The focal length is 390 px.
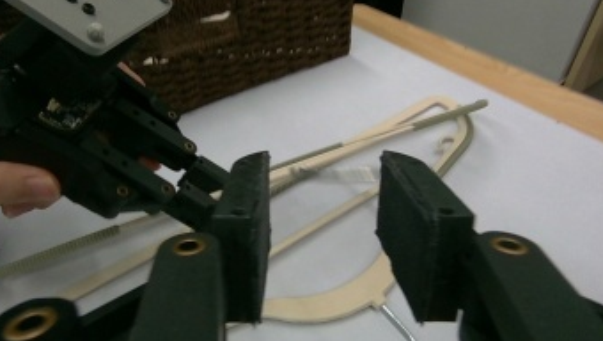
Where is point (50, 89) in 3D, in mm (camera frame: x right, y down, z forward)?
(-107, -35, 161)

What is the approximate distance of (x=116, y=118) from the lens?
199 mm

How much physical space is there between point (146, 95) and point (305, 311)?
0.158 m

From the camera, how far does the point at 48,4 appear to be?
13.3 cm

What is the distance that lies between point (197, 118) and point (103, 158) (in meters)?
0.229

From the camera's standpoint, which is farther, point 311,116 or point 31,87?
point 311,116

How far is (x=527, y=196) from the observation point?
0.298 meters

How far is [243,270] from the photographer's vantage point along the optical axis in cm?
7.8

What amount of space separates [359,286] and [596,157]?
0.238m

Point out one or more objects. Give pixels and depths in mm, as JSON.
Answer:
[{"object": "basket", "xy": [274, 7], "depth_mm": 387}]

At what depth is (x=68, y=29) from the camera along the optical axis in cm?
13.4

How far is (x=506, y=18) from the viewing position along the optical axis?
135.3cm

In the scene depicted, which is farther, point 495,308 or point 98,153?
point 98,153

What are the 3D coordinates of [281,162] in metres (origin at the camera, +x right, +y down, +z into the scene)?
(-0.018, -0.007, 0.341)

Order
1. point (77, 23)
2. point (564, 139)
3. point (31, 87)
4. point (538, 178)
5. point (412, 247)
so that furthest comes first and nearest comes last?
1. point (564, 139)
2. point (538, 178)
3. point (31, 87)
4. point (77, 23)
5. point (412, 247)

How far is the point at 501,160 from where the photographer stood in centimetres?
32.8

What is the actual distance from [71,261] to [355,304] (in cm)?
20.4

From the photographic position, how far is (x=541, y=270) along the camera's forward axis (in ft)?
0.220
